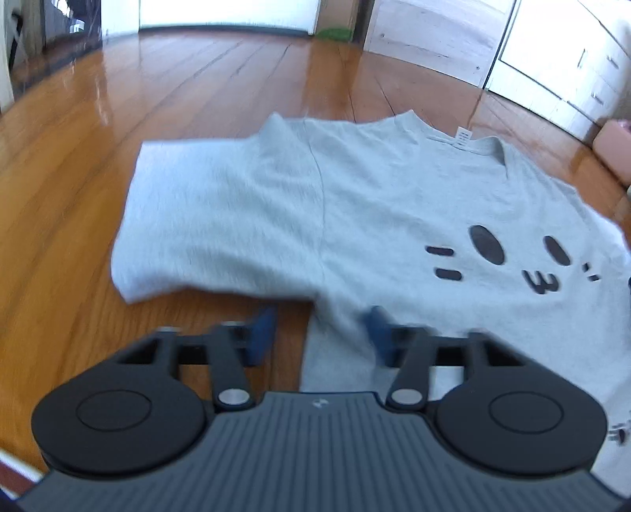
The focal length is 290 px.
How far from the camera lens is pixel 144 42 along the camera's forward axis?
0.575 m

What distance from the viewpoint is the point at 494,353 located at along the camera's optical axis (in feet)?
0.265

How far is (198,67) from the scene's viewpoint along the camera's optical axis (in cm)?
40.9

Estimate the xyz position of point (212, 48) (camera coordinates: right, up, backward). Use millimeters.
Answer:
(-237, 483, -508)

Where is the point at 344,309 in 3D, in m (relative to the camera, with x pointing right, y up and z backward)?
(0.014, -0.026, -0.161)

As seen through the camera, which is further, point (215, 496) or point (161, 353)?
point (161, 353)

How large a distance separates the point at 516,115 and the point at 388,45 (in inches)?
17.15

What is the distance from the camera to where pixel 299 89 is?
0.375 m

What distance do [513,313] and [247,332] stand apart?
0.648ft

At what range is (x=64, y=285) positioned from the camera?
0.144 metres

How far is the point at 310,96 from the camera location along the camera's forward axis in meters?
0.365

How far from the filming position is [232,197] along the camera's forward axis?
201 mm

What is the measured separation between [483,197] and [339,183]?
0.554 feet

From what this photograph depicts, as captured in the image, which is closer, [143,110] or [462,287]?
[462,287]

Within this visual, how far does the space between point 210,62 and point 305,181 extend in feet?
1.381

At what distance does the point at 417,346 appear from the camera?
0.288ft

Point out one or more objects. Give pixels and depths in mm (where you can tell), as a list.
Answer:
- pink box (613,142)
- bright doorway (228,12)
- light grey T-shirt (394,220): 224 mm

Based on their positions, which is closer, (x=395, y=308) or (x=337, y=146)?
(x=395, y=308)
